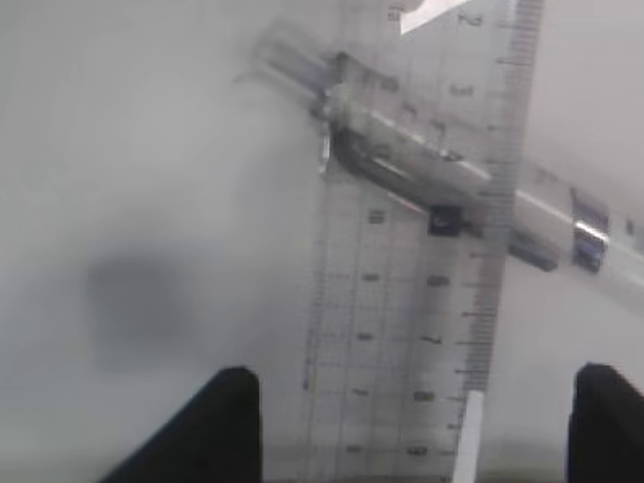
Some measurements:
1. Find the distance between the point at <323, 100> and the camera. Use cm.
11.8 centimetres
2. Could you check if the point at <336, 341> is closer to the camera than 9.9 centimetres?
no
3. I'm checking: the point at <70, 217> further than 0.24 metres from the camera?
no
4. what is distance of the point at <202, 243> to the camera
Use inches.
5.2 inches
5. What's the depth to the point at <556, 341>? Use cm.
13.7 centimetres
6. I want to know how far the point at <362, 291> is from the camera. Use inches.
5.2 inches
